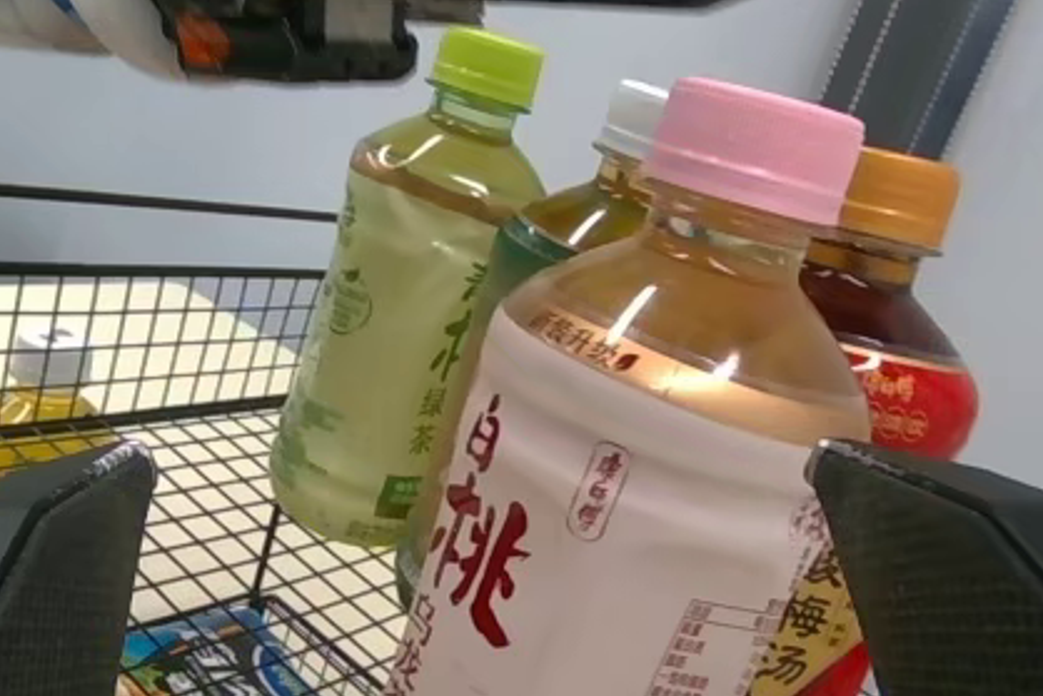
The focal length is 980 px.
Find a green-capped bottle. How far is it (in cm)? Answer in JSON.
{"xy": [440, 178], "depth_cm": 26.5}
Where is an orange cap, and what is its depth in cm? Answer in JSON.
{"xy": [899, 195], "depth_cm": 17.4}
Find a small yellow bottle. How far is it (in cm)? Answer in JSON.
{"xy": [51, 362], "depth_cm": 36.5}
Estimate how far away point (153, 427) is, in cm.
34.3
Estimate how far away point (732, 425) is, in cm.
13.7
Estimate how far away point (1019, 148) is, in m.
0.688
